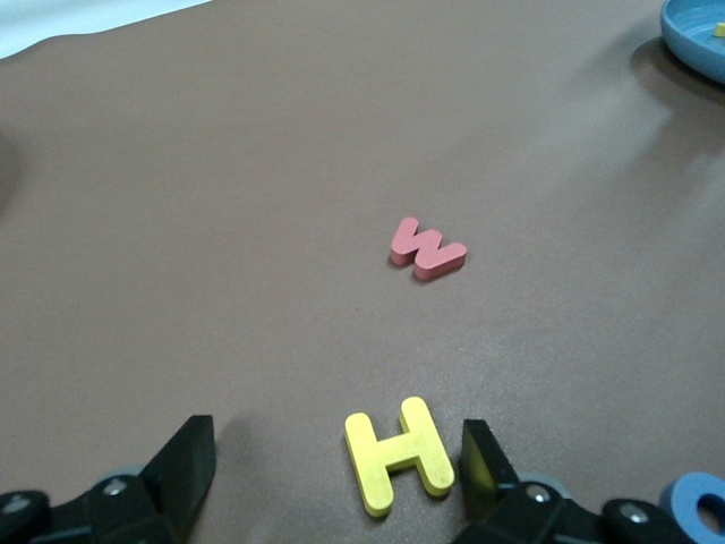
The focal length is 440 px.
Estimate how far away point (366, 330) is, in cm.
18.3
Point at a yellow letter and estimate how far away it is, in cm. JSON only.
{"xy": [419, 447], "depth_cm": 14.4}
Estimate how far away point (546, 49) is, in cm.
36.6
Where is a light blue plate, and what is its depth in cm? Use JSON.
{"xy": [688, 44], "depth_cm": 31.6}
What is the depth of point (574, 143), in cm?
27.4
